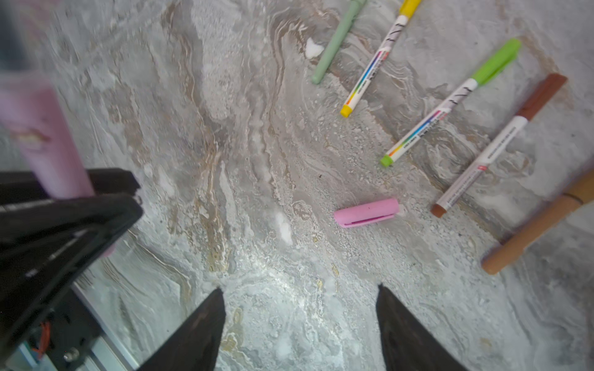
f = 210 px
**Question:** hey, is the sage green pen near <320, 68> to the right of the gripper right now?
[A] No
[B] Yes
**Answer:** [B] Yes

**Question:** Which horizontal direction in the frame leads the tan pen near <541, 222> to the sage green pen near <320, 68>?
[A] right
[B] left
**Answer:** [B] left

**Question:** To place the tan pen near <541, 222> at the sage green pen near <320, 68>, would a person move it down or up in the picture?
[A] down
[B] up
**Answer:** [B] up

